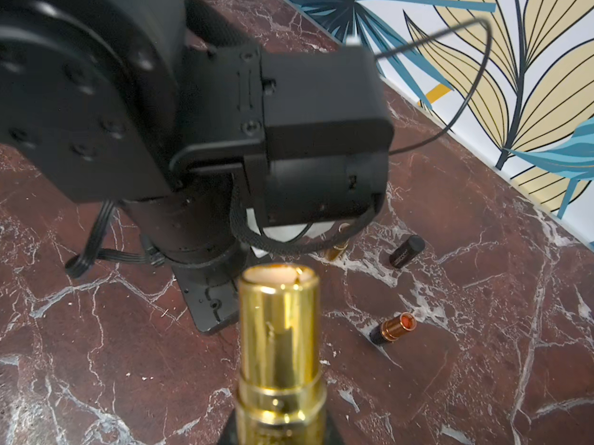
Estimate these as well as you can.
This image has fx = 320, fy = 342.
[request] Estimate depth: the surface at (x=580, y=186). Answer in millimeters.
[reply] About 491 mm
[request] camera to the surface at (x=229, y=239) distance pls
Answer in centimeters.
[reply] About 18.3 cm
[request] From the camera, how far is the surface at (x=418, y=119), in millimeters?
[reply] About 544 mm
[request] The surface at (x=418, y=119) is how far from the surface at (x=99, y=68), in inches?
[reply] About 21.3 in
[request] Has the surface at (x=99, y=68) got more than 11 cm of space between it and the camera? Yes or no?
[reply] No
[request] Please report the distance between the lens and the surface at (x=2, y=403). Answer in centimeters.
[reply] About 25.3 cm
